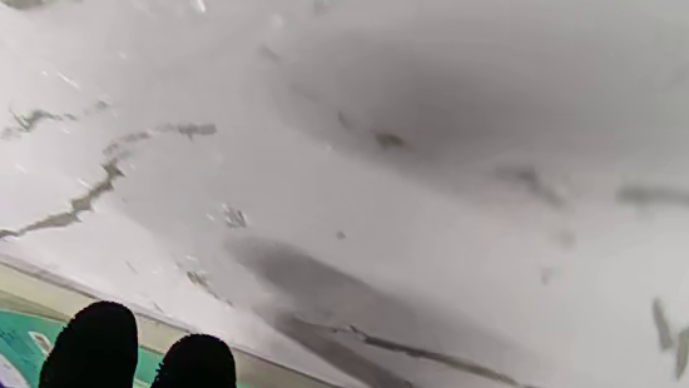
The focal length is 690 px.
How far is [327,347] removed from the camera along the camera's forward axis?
0.531 feet

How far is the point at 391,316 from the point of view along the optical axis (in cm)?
14.6

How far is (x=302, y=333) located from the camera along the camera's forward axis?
16.3 cm

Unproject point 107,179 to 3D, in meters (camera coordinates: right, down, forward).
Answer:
(-0.059, -0.005, 0.167)

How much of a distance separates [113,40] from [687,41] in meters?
0.098

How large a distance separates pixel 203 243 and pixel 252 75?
0.050 metres

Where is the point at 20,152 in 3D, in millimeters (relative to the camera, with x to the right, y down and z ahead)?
(-90, -13, 181)

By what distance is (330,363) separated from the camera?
16.4cm

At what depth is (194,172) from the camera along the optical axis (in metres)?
0.151

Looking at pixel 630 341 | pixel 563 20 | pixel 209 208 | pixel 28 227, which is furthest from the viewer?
pixel 28 227

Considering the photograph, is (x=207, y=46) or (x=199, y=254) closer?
(x=207, y=46)

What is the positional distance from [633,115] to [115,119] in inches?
3.97

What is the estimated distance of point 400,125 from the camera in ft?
0.399

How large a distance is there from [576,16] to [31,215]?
0.520ft

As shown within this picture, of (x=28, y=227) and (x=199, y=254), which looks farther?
(x=28, y=227)

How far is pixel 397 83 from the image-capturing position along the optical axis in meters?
0.117

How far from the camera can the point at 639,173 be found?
10.8 centimetres

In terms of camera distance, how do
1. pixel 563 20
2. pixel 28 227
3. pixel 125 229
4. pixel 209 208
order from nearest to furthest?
1. pixel 563 20
2. pixel 209 208
3. pixel 125 229
4. pixel 28 227

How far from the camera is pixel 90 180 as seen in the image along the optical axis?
172mm

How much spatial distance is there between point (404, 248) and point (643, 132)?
1.73 inches

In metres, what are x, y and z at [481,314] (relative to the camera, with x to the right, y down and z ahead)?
(0.024, 0.022, 0.135)

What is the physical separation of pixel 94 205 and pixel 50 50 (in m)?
0.044
